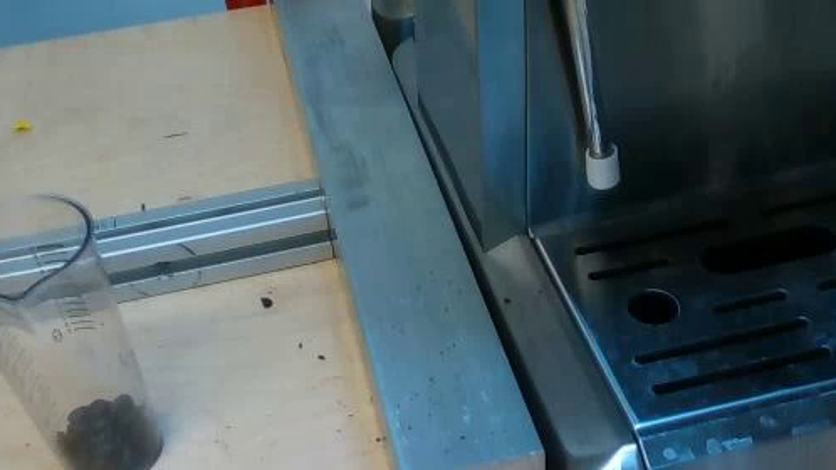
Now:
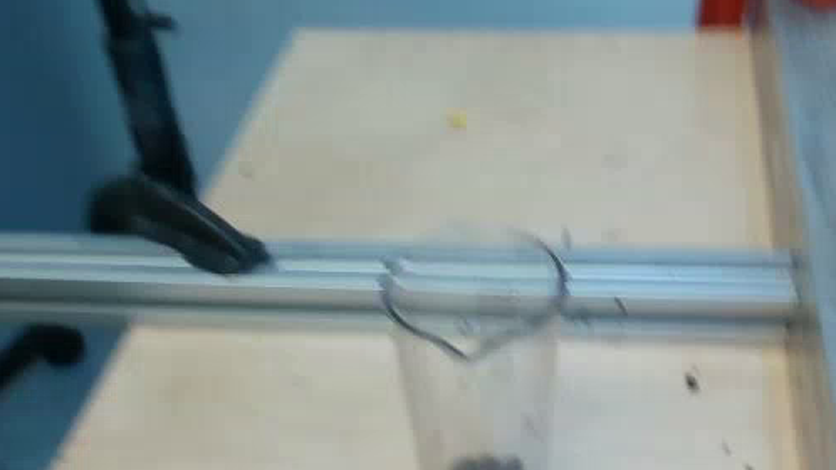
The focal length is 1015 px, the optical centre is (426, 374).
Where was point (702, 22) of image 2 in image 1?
[231, 4]
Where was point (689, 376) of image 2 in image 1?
[264, 299]
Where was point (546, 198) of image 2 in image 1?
[118, 179]
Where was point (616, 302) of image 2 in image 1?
[185, 249]
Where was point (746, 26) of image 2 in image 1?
[267, 1]
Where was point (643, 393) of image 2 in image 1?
[229, 320]
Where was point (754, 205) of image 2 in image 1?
[295, 149]
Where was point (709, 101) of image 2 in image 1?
[245, 69]
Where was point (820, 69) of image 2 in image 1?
[314, 27]
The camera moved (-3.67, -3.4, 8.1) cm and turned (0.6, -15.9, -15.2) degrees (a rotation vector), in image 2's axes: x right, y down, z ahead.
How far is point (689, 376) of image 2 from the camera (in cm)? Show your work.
In image 1: (264, 299)
Lens distortion: small
Without the rotation = (264, 299) rotated by (-0.6, 15.9, 15.2) degrees = (568, 307)
Shift in x = 568 - 689 = -121 px
Pixels from centre = 568 - 426 = 142 px
Depth = (focal length * move right - pixels from centre * move ahead) / shift = (1015 * (-3.67) - 142 * 8.1) / (-121) = (-3725.05 - 1150.2) / (-121) = -4875.25 / (-121) = 40.3 cm
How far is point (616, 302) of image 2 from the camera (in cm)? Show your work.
In image 1: (185, 249)
Lens distortion: small
Without the rotation = (185, 249) rotated by (-0.6, 15.9, 15.2) degrees = (507, 242)
Shift in x = 507 - 616 = -109 px
Pixels from centre = 507 - 426 = 81 px
Depth = (focal length * move right - pixels from centre * move ahead) / shift = (1015 * (-3.67) - 81 * 8.1) / (-109) = (-3725.05 - 656.1) / (-109) = -4381.15 / (-109) = 40.2 cm
